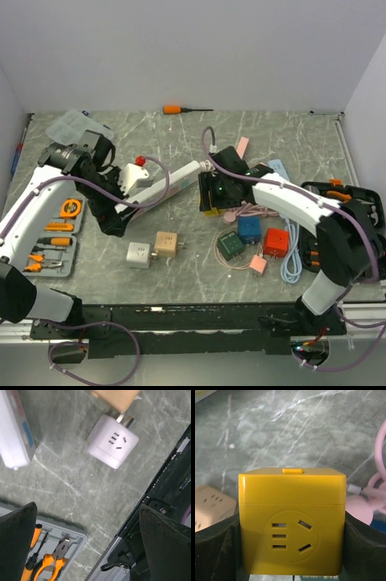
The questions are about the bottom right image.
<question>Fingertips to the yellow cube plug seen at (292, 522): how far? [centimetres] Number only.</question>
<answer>5.4</answer>
